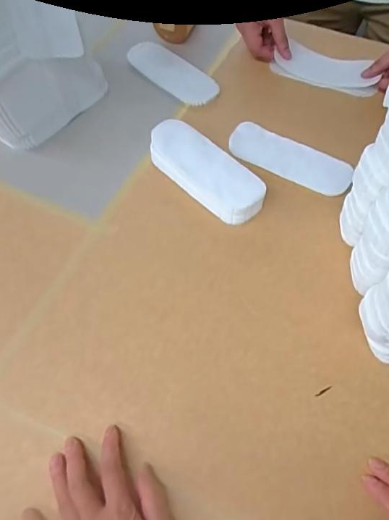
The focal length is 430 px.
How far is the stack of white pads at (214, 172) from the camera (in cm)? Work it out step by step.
Edges: (152, 129), (258, 212)
Real size ≈ 19.0 cm
Size in pixels = sqrt((258 - 152)^2 + (212 - 129)^2) = 135 px
Distance = focal length * real size / size in pixels = 430 * 19.0 / 135 = 60.5 cm
